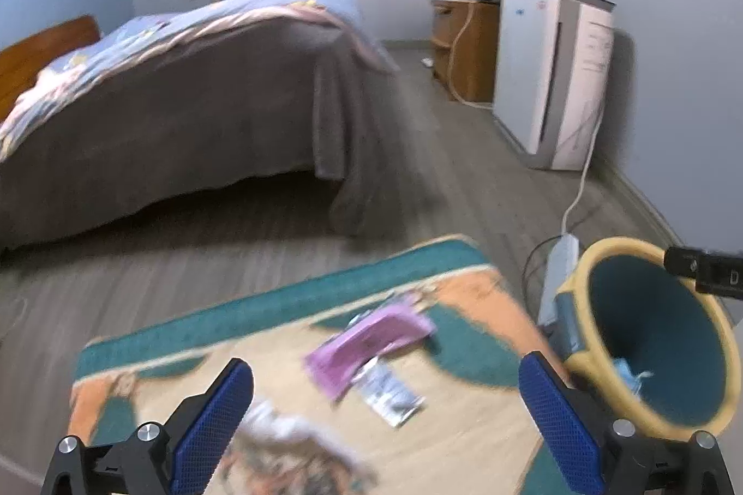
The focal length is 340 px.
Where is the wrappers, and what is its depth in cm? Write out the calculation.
Position in the image: (368, 351)
Endpoints: (314, 383), (417, 311)
Apparent size = √((417 − 314)² + (383 − 311)²) = 126 px
Actual size ≈ 10.9 cm
Distance = focal length × actual size / apparent size = 340 × 10.9 / 126 = 29.4 cm
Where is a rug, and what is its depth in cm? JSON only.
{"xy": [278, 310], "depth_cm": 31.6}
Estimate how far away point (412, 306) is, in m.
0.318
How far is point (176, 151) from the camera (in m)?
0.626
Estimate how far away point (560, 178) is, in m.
0.934
